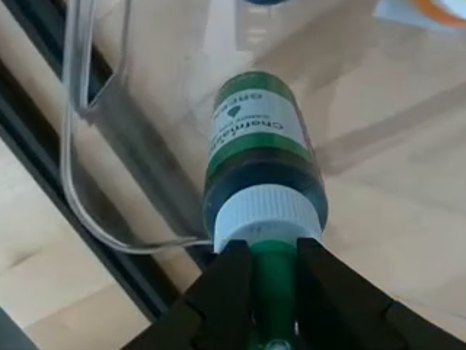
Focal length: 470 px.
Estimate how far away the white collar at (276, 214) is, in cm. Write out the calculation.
Actual span ≈ 2.3 cm
Edges: (216, 220), (315, 211)
Span in the image = √((315 − 216)² + (220 − 211)²) = 99 px
Distance = focal length × actual span ÷ span in the image = 470 × 2.3 ÷ 99 = 10.9 cm
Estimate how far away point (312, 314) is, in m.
0.085
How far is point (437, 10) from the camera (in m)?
0.150
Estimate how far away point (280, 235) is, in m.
0.103
